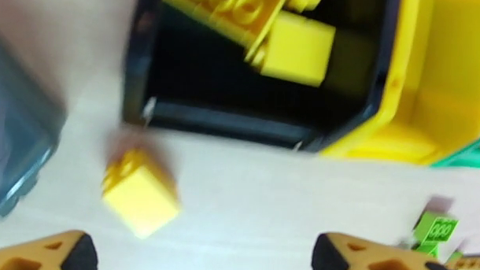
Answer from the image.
Q: Is the horizontal gap from the yellow bin seen at column 451, row 39 to the left edge bigger than half the image width? Answer in JSON.
A: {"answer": "yes"}
Q: If someone blew on the yellow bin seen at column 451, row 39 from the side facing the middle of the photo, which way would it drift in the image, right or left? Answer in JSON.
A: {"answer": "right"}
